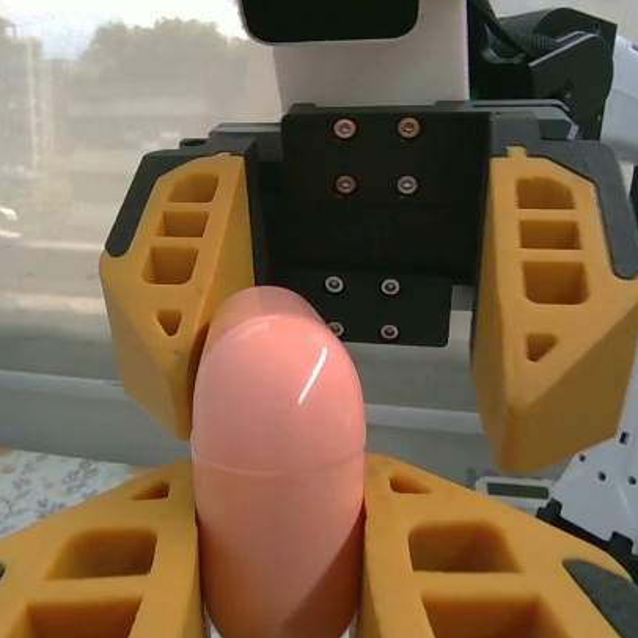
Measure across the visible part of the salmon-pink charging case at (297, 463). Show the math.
True span ≈ 2.0 cm
Edges: (194, 463), (363, 463)
Span in pixels = 363 − 194 = 169 px
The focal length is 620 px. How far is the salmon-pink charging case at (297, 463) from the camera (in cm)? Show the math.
Distance from the camera = focal length × true span / span in pixels = 620 × 2.0 / 169 = 7.3 cm
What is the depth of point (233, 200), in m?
0.134
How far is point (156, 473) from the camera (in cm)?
8.5
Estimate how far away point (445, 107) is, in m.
0.151
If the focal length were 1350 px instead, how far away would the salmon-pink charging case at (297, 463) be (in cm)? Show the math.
Distance from the camera = focal length × true span / span in pixels = 1350 × 2.0 / 169 = 16.0 cm
